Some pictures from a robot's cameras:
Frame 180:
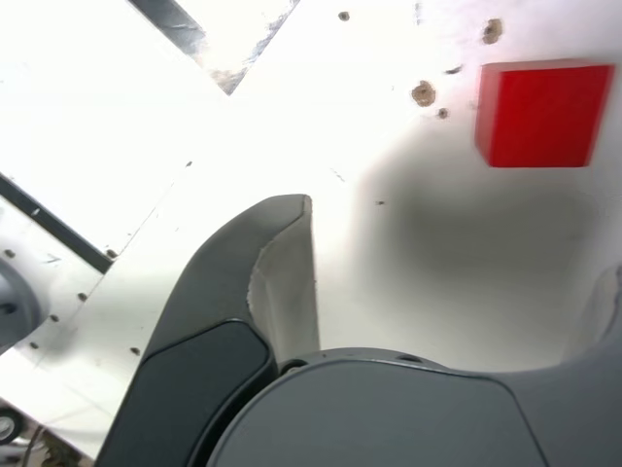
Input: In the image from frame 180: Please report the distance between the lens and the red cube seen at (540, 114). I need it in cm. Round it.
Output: 15 cm
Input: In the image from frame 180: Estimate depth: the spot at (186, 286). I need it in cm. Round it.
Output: 8 cm
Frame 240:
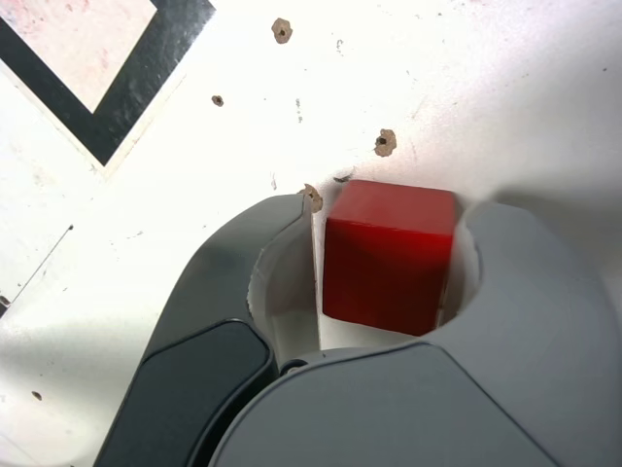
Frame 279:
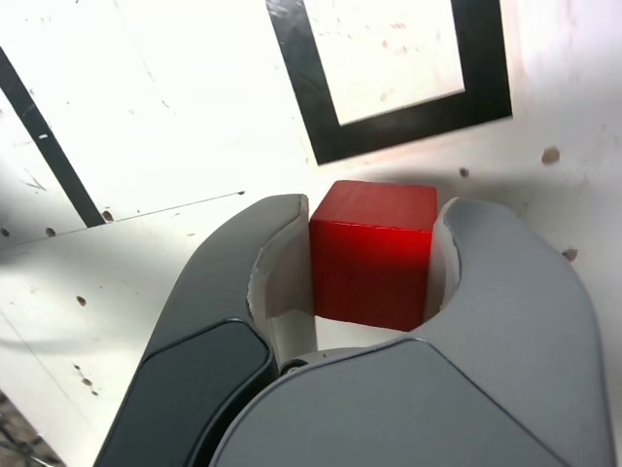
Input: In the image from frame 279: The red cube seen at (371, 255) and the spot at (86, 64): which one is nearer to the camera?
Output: the red cube seen at (371, 255)
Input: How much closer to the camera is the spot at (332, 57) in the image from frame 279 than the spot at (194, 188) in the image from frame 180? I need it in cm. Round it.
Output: 7 cm
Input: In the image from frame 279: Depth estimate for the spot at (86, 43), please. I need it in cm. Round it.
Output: 21 cm
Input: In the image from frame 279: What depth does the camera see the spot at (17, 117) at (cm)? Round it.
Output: 25 cm
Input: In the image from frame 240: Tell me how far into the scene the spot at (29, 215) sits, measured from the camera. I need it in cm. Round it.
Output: 22 cm
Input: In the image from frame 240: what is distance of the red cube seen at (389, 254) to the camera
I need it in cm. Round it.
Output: 12 cm
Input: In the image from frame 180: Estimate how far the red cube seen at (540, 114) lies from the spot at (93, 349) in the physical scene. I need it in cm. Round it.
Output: 40 cm
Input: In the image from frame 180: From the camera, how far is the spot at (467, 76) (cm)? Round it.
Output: 19 cm
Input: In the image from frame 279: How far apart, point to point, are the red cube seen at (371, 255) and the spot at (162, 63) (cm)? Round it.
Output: 17 cm
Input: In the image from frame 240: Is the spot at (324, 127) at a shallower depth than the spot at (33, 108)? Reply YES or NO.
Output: YES
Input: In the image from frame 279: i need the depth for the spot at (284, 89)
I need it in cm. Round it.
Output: 20 cm
